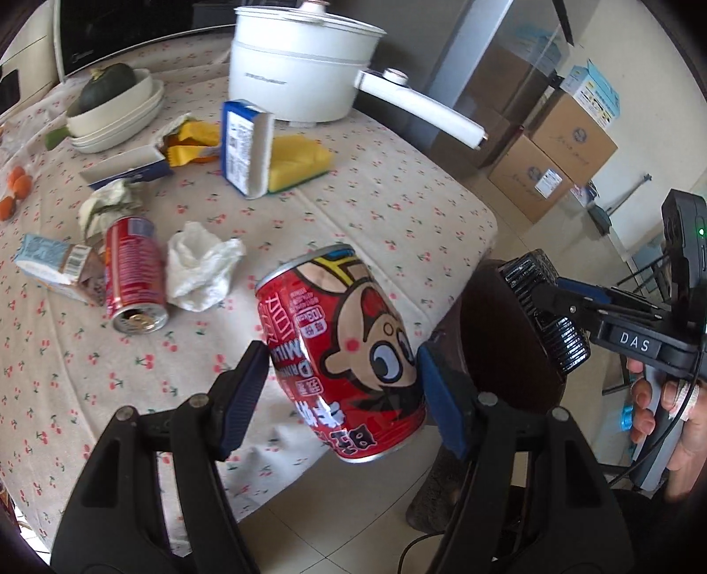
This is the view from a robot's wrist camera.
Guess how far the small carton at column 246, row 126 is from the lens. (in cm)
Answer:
Approximately 19.7 cm
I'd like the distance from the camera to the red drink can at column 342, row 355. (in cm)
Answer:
Approximately 9.7 cm
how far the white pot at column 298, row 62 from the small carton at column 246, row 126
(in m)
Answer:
Approximately 0.165 m
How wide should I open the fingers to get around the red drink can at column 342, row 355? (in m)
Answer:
Approximately 0.057 m
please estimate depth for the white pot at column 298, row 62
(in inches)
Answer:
Approximately 10.5 in
